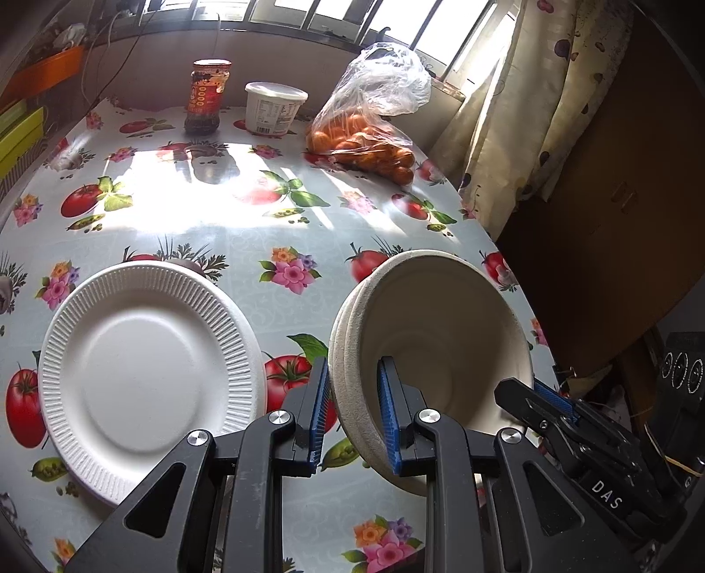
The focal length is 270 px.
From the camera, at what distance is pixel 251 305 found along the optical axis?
21.7cm

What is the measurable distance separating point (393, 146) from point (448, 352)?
1.272ft

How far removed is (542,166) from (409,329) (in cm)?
98.8

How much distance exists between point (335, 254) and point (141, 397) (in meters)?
0.230

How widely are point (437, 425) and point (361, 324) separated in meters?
0.051

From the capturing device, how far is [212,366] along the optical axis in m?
0.159

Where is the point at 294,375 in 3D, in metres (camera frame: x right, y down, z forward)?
(-0.043, 0.061, 0.196)

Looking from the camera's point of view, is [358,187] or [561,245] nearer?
[358,187]

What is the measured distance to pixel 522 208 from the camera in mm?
898

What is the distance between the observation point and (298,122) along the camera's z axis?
1.705 feet

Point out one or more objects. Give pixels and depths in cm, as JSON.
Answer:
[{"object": "white tub", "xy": [273, 108], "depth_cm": 37.4}, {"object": "red-labelled jar", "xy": [207, 97], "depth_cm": 30.5}, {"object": "white ribbed paper plate", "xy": [146, 375], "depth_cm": 13.8}, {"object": "curtain", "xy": [520, 115], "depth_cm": 43.5}]

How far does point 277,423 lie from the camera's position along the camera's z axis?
0.249ft

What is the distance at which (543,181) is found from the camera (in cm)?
77.6

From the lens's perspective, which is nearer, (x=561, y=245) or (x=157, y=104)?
(x=157, y=104)

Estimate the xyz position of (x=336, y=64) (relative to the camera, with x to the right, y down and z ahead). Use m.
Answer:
(-0.034, -0.568, 0.483)

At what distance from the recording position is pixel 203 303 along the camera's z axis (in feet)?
0.558

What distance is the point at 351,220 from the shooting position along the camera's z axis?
0.340m

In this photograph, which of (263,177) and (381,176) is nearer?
(263,177)
